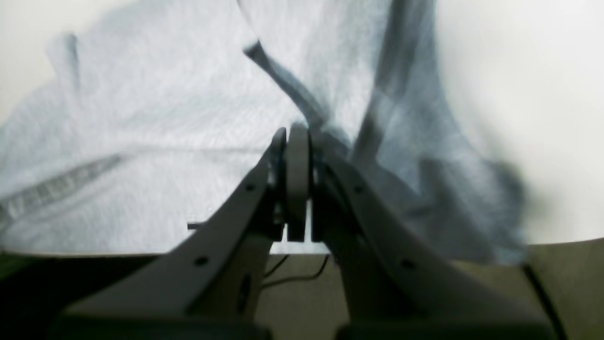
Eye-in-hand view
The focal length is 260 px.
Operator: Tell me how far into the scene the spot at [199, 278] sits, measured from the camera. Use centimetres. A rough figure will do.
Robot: 5 cm
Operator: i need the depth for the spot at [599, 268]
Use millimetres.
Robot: 709 mm
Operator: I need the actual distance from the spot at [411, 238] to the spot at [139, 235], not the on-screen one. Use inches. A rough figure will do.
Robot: 10 in
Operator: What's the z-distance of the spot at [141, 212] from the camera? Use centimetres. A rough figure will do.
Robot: 23 cm
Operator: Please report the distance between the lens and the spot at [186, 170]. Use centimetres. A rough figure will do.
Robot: 20 cm
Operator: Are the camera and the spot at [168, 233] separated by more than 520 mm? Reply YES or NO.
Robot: NO
